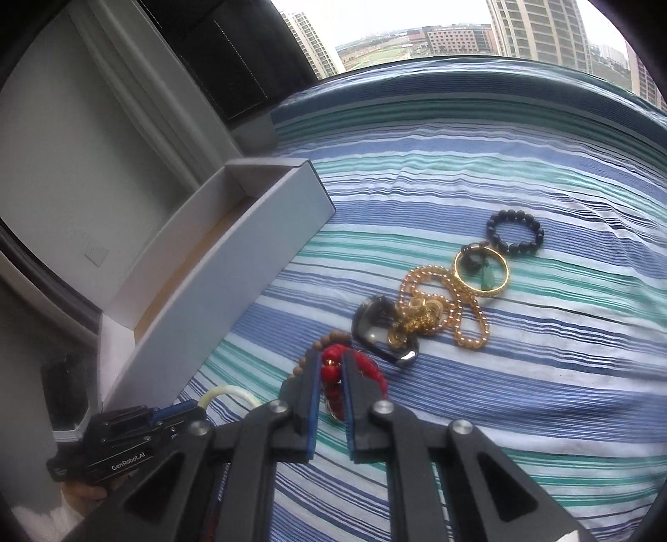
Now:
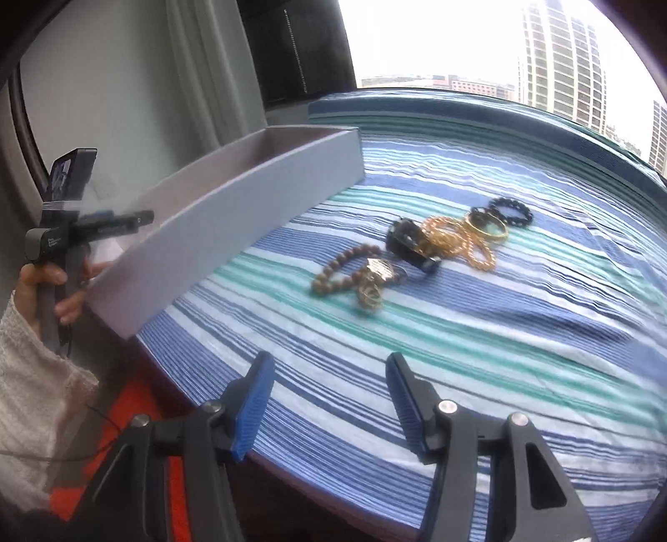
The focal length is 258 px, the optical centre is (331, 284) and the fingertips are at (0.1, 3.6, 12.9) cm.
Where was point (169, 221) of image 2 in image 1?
[154, 325]
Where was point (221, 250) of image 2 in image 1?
[205, 340]
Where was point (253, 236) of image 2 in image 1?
[230, 317]
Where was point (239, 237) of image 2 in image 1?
[217, 321]
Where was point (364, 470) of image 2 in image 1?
out of view
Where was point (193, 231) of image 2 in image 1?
[176, 329]
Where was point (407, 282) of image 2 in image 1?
[378, 379]
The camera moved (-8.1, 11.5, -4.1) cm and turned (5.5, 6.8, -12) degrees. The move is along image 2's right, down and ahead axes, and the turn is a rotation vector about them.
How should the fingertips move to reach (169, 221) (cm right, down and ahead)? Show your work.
Match in image 1: (154, 325)
Lens distortion: too large to triangulate
Depth by eye ~ 25.8 cm
Right of the camera ~ -19.4 cm
Down from the camera ~ -7.6 cm
From the fingertips = (right, down, depth) - fingertips = (-19.4, -7.6, 25.8) - (0.1, 3.6, 12.9) = (-19.5, -11.2, 12.9) cm
Between the fingers? no
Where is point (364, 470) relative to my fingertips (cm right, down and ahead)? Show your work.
Match in image 1: out of view, so can't triangulate
Depth by eye ~ 14.3 cm
Right of the camera ~ 2.2 cm
Down from the camera ~ 12.9 cm
From the fingertips = (right, down, depth) - fingertips = (2.2, 12.9, 14.3) - (0.1, 3.6, 12.9) = (2.1, 9.3, 1.4) cm
Between the fingers? no
